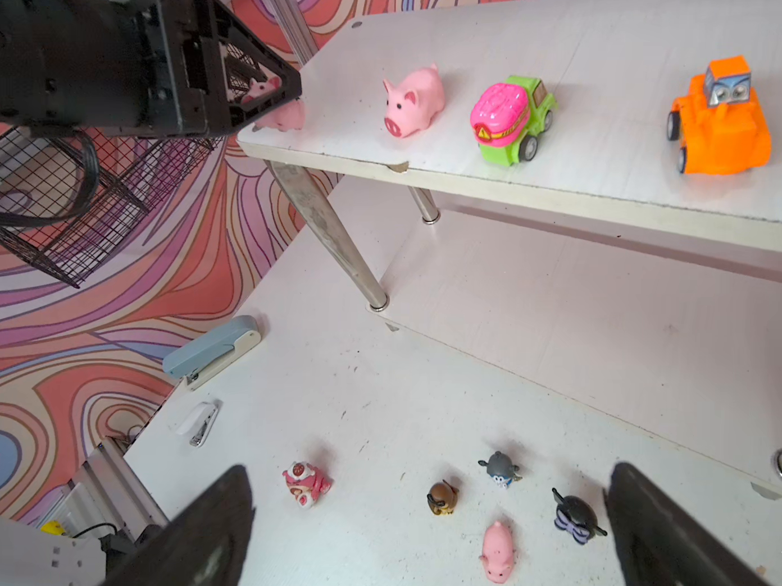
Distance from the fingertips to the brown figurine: 14.7 inches.
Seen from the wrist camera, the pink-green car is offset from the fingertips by 1.6 inches right.
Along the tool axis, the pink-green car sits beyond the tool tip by 5.6 inches.
